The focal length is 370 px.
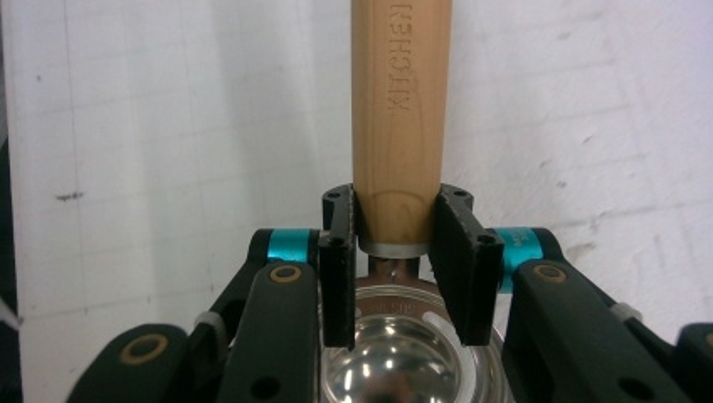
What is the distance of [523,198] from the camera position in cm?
13.7

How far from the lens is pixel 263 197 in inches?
5.50

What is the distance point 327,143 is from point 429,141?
5.6 cm

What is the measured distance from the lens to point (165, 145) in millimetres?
143

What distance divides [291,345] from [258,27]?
0.14 meters

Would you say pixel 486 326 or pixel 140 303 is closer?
pixel 486 326

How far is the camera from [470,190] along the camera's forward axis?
13.8cm

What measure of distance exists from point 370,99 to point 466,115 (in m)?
0.06

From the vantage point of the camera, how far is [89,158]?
0.470 ft

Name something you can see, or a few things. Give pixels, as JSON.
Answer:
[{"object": "metal strainer", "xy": [396, 360]}]

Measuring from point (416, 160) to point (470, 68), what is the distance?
7.1 centimetres

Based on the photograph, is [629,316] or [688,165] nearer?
[629,316]

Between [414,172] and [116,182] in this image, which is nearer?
[414,172]

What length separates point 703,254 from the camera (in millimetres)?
133

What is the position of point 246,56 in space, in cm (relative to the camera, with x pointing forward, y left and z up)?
(14.6, 4.4, 5.9)

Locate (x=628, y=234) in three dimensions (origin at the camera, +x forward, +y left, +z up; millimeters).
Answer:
(135, -102, -12)

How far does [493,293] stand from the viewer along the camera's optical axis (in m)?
0.08

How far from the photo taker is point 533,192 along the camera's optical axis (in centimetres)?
13.8
